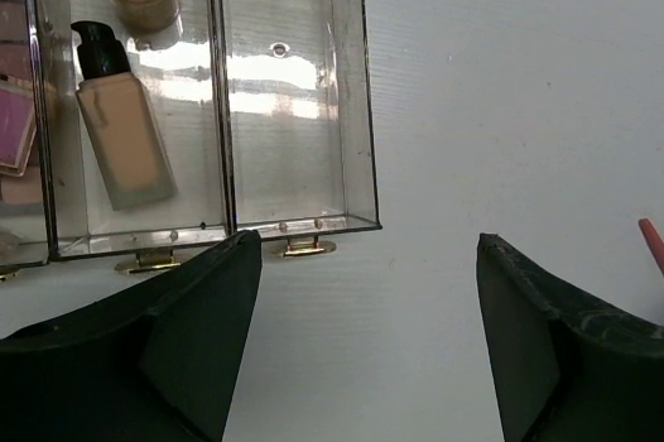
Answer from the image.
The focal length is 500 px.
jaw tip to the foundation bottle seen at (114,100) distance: 7 inches
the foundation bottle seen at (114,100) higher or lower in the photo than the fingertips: higher
